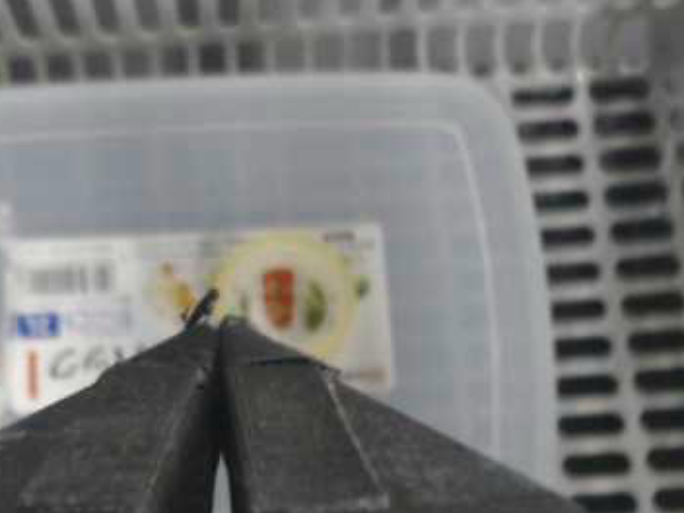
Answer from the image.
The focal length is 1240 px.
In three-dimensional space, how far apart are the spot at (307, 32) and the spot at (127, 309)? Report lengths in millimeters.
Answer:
About 169 mm.
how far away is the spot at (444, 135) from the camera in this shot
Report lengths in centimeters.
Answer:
Close to 39.6 cm.
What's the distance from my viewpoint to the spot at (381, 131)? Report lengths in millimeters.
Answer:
It's about 396 mm away.
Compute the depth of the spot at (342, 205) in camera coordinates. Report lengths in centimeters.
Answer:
The depth is 38.7 cm.
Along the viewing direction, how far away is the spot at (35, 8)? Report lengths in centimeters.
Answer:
45.5 cm.
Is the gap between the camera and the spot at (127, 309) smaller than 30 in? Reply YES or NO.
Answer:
YES
